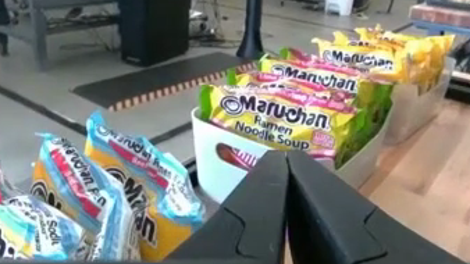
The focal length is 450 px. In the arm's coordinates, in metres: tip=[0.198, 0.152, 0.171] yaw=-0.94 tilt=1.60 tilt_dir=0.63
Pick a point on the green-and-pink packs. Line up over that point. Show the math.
Green-and-pink packs: at (287, 118)
Where the gripper would land: below the picture
Gap right in the picture ≈ 0.024 m
Gap up in the picture ≈ 0.250 m
Picture right, in the arm's axes = (cos(yaw), sin(yaw)) = (cos(-0.94), sin(-0.94)) = (0.590, -0.808)
Picture up, in the arm's axes = (-sin(yaw), cos(yaw)) = (0.808, 0.590)
Move = gap right * picture right + gap up * picture up = 0.024 * (0.590, -0.808) + 0.250 * (0.808, 0.590) = (0.216, 0.128) m
Goal = tip + move = (0.198, 0.152) + (0.216, 0.128) = (0.414, 0.280) m
Length of the move = sqrt(0.216^2 + 0.128^2) = 0.251 m
Lined up to begin with (within 0.02 m)? 0.251 >= 0.02, so no
